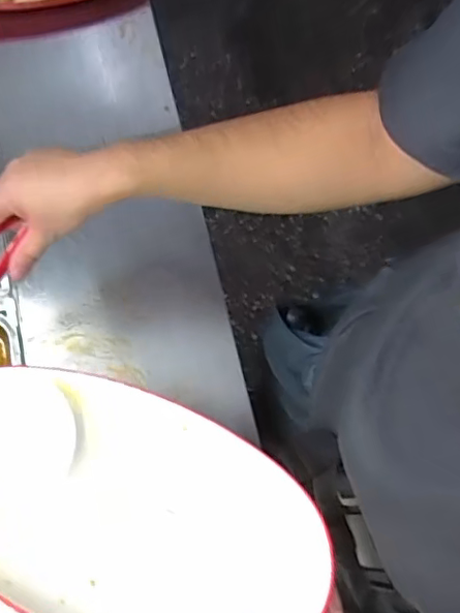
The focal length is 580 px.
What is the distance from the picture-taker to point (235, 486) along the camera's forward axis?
1.442 feet

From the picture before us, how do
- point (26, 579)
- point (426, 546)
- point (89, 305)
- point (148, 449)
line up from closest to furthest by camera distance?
point (426, 546) → point (26, 579) → point (148, 449) → point (89, 305)

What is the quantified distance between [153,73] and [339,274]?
85.1cm

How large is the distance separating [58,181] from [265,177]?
0.561 ft

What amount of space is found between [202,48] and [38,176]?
130.2cm

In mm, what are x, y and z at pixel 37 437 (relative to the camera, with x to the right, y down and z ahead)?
(-158, 107, 461)

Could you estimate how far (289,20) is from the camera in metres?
1.615

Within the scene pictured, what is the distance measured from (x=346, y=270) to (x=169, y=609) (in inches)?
47.07

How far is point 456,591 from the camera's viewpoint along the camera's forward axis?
0.342 metres

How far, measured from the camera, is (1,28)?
2.521 feet

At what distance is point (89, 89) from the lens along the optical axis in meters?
0.759

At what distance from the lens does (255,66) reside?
1.628 metres

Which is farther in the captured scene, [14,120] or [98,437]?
[14,120]

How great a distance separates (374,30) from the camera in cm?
173.1

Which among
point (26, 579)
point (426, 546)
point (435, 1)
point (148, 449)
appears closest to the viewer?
point (426, 546)

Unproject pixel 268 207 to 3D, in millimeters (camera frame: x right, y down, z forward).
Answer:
(30, -85, 507)

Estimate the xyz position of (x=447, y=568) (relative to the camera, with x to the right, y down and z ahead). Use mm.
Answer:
(115, 142, 334)

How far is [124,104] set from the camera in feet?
2.506

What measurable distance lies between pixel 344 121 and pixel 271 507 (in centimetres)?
29.3

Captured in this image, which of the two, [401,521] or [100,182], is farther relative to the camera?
[100,182]

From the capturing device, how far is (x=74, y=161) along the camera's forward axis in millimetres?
479

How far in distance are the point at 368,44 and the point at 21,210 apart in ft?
5.043

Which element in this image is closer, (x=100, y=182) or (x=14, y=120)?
(x=100, y=182)
